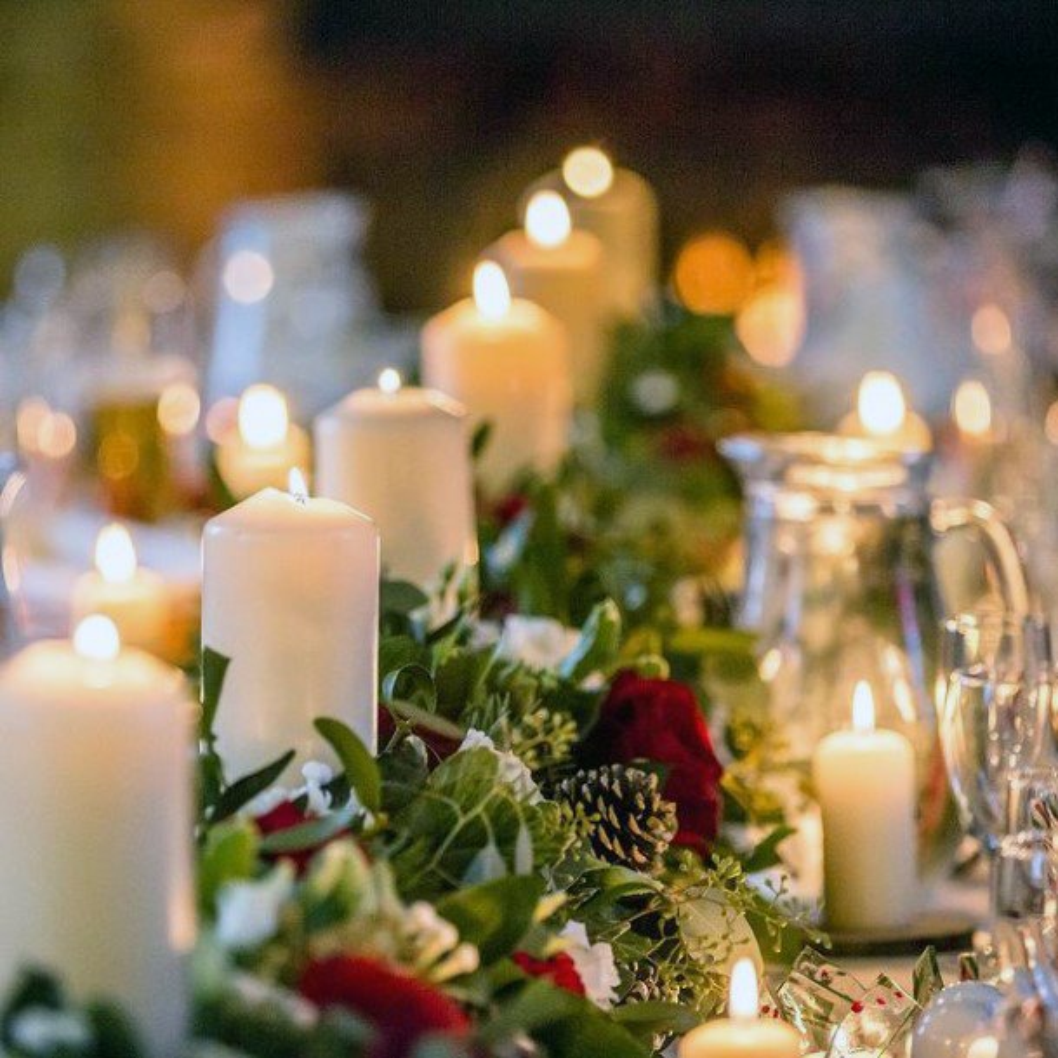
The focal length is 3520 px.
Query: How wide should I open the fingers to get around the white pillar candle located at [289, 624]? Tell me briefly.
Result: roughly 0.2 feet
Query: Depth-wise, the red rose located at [664, 744] or the eucalyptus leaf located at [494, 914]: which comes first? Answer in a sentence.
Result: The nearer one is the eucalyptus leaf.
Query: In this image, is the pine cone located at [622, 813] narrower than 0.09 feet? Answer yes or no.
Result: No
